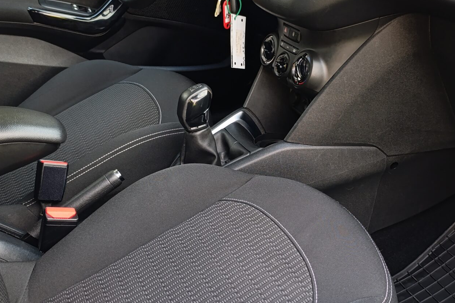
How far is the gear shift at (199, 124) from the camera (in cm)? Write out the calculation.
Edge pixels: (193, 84), (201, 163)
Real span ≈ 14.3 cm
Span in pixels = √((201 - 193)² + (163 - 84)²) = 79 px
Focal length ≈ 620 px
Depth = focal length × real span / span in pixels = 620 × 14.3 / 79 = 112.2 cm
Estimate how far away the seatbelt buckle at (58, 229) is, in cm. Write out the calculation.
Edge pixels: (45, 206), (45, 251)
Real span ≈ 6.9 cm
Span in pixels = 251 - 206 = 45 px
Depth = focal length × real span / span in pixels = 620 × 6.9 / 45 = 95.1 cm
